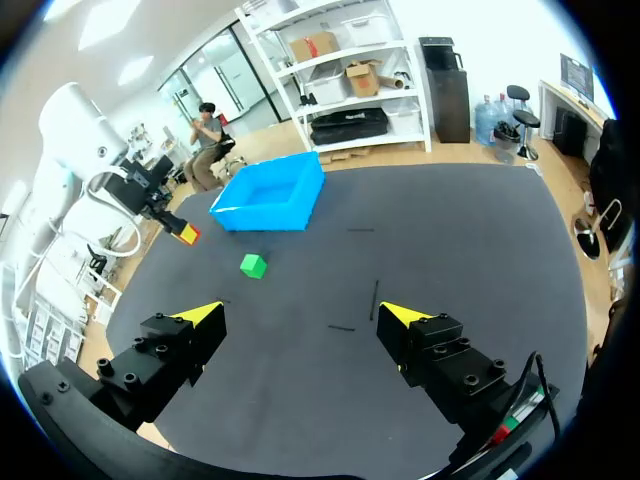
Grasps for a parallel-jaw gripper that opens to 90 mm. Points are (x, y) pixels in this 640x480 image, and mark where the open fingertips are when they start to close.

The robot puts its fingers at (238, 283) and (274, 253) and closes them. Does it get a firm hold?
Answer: Yes

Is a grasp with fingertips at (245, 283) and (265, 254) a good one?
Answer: Yes

